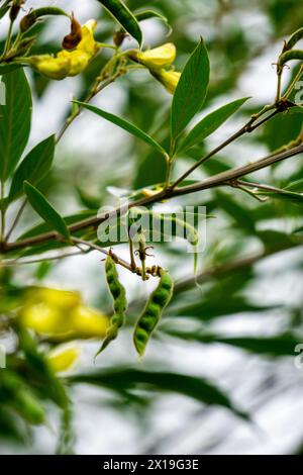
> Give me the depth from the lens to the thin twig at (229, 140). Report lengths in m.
approx. 0.587 m
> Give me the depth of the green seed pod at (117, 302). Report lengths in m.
approx. 0.583 m
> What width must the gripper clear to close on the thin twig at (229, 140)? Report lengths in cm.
approx. 0.3 cm
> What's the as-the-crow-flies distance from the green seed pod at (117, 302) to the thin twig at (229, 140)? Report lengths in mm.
approx. 97 mm
